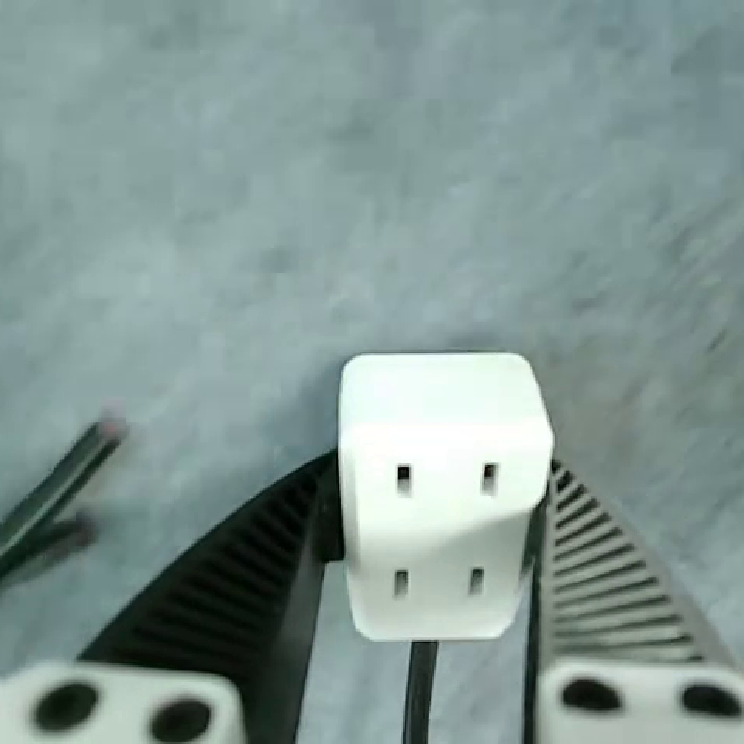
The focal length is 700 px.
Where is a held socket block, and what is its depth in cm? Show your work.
Position in the image: (444, 489)
Edge pixels: (340, 497), (544, 497)
Size in the image = 544 - 340 = 204 px
True size ≈ 3.1 cm
Distance from the camera = focal length * true size / size in the image = 700 * 3.1 / 204 = 10.6 cm
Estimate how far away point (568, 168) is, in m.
0.102
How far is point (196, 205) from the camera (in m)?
0.095
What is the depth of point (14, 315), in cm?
9.9
